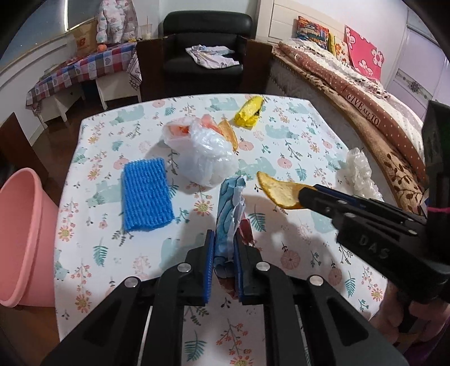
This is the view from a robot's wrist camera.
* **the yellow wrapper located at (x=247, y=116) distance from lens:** 266 mm
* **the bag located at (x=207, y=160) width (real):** 58 mm
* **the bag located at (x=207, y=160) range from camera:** 171 mm
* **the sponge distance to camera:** 170 mm
